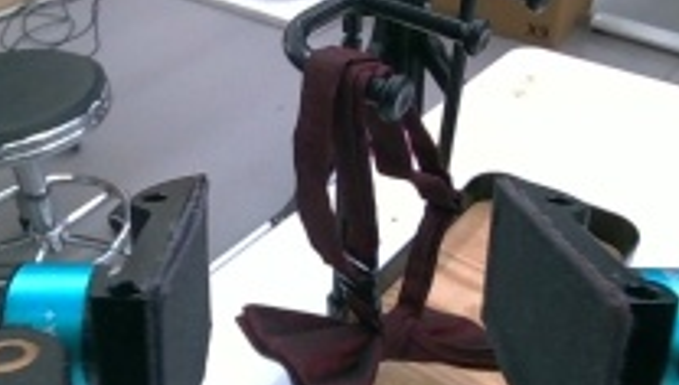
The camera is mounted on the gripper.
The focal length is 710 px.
At what distance from the camera does the surface at [478, 239] appear in m? Round it. 0.42
what is distance of the surface at [657, 24] to the camera
(Unit: m) Round it. 2.16
distance from camera to the surface at [403, 383] in m? Round it. 0.34
From where the camera stands, is the surface at [57, 194] or the surface at [24, 190] closer? surface at [24, 190]
Checking: how far is the surface at [262, 184] from the surface at [478, 239] in m? Round it. 1.16
Verify: the surface at [262, 184] has smaller depth from the camera than the surface at [337, 154]. Answer yes or no. No
